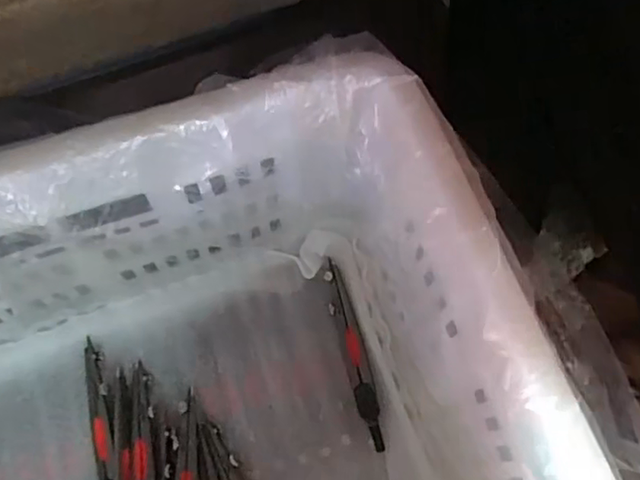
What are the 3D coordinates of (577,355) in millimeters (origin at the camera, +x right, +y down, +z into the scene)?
(145, 65, 344)

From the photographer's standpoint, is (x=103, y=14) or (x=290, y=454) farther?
(x=290, y=454)

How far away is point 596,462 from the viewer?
20.9 cm

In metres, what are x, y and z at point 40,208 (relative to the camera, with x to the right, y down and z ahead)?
(-0.117, -0.013, 0.255)

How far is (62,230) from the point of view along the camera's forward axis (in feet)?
0.94

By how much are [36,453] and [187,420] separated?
0.10 meters

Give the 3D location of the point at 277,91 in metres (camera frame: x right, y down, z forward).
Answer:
(-0.018, -0.063, 0.259)

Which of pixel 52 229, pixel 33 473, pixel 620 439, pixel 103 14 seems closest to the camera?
pixel 103 14

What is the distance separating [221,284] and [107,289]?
0.08m

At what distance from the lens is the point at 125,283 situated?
0.36 metres

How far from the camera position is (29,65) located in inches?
6.81

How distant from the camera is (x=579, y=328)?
0.34 meters

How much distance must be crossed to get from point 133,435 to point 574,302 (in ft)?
0.91

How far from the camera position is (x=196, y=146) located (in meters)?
0.26

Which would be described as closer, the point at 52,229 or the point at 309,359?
the point at 52,229

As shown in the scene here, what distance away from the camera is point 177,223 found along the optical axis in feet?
1.06

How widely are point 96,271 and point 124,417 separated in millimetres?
108

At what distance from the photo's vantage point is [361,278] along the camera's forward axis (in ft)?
1.35

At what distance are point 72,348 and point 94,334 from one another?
1.8 cm

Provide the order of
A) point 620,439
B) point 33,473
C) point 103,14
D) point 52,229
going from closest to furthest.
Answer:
point 103,14, point 52,229, point 620,439, point 33,473

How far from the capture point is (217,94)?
0.845 ft

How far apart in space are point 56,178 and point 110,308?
6.09 inches
